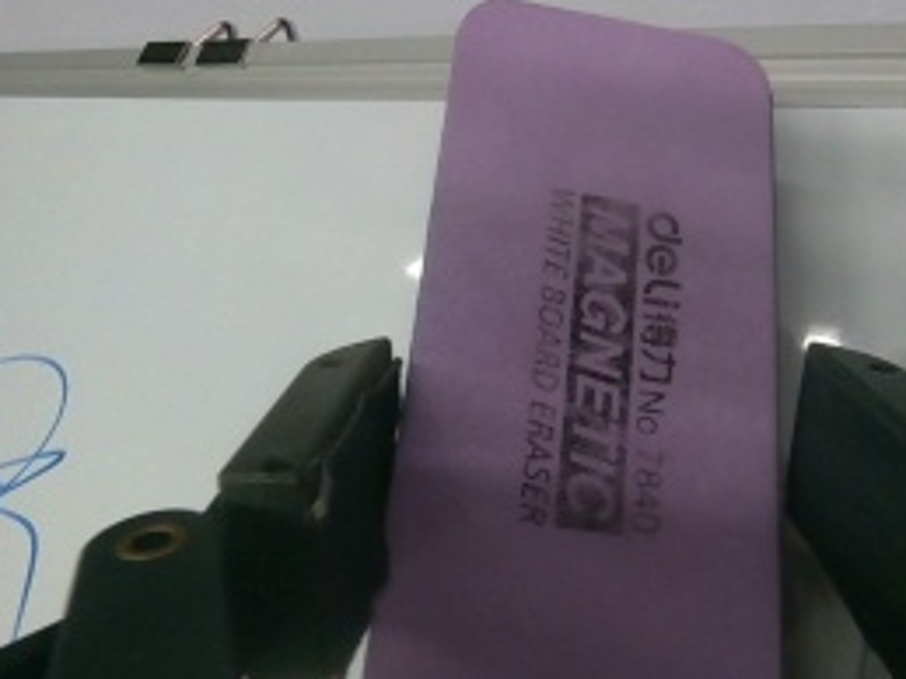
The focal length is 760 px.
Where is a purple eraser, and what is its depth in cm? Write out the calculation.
Position in the image: (575, 645)
Opposite edges: (411, 392), (774, 392)
Apparent size = 774 - 411 = 363 px
Real size ≈ 4.4 cm
Depth = focal length · real size / apparent size = 760 · 4.4 / 363 = 9.2 cm
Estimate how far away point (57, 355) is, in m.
0.200
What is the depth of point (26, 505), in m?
0.185
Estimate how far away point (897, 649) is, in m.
0.076
